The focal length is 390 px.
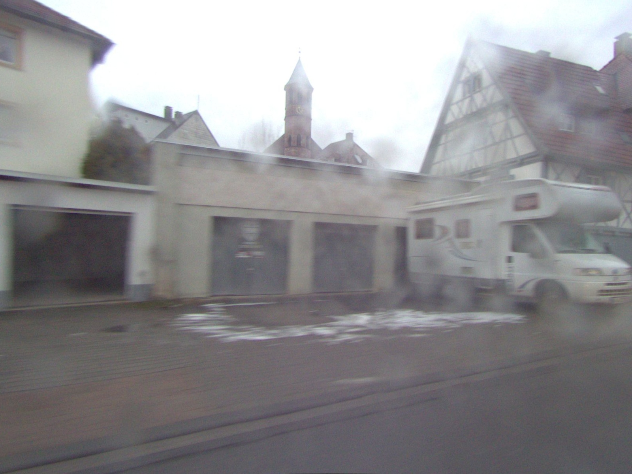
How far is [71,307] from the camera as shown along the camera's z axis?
865cm

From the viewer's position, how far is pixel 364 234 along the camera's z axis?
42.9 ft

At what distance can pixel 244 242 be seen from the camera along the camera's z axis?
11426 millimetres

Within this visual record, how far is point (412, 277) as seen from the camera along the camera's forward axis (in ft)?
40.2

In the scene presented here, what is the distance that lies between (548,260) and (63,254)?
14922 millimetres

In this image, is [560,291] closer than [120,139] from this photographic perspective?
Yes

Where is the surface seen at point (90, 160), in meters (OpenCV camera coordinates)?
(-8.61, -2.81, 15.35)

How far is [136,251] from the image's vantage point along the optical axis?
9.83m

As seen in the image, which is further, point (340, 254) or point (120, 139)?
point (120, 139)

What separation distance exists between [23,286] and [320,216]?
28.6 ft

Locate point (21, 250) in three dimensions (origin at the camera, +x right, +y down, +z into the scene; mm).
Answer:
(-9577, 436, 13149)

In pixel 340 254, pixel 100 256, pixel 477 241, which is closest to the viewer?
pixel 477 241

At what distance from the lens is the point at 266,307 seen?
9.28 m

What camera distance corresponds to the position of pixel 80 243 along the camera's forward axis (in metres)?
14.3

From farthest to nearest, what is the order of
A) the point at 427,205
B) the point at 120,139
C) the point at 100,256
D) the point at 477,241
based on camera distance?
1. the point at 120,139
2. the point at 100,256
3. the point at 427,205
4. the point at 477,241

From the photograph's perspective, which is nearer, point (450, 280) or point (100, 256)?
point (450, 280)

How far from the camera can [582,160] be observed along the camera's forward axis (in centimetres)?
1441

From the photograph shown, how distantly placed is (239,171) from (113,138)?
7608 millimetres

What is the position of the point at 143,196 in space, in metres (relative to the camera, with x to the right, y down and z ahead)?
(-4.26, -0.98, 9.90)

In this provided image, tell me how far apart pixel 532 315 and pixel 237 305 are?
659 cm

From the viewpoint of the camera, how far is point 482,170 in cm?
1720

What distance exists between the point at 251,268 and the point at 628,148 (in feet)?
54.7

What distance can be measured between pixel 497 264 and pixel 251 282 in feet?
22.1
